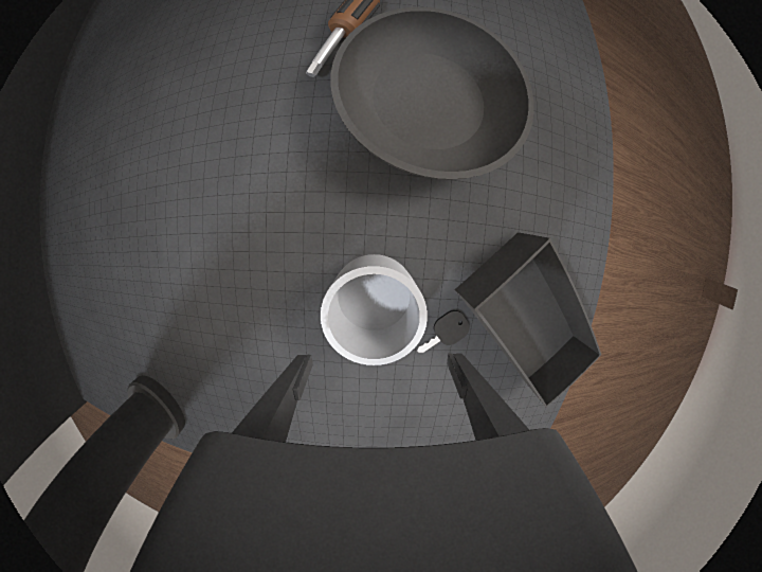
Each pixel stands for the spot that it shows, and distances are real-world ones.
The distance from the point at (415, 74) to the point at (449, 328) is 7.9 in.
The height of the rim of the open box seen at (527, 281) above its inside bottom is 1.7 in.
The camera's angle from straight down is 15 deg.
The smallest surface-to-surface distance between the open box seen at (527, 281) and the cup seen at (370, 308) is 1.2 in.
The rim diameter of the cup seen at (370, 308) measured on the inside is 2.1 in.
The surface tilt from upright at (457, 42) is 44 deg.
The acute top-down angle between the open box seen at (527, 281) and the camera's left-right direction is 48 deg.
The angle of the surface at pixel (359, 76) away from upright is 49 deg.
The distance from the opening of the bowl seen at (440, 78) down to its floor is 1.2 in.
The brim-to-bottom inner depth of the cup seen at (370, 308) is 1.7 in.
